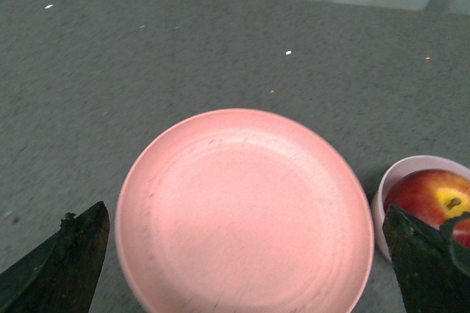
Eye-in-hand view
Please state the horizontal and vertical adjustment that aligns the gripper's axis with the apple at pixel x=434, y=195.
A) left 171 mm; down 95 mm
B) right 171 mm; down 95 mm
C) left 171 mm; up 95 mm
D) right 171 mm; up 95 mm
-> B
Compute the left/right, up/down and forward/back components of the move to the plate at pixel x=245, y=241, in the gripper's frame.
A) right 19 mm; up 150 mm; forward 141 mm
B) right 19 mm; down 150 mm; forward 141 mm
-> B
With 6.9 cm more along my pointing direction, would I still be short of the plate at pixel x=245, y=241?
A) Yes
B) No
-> A
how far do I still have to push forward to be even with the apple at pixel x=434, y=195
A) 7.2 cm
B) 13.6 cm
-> B
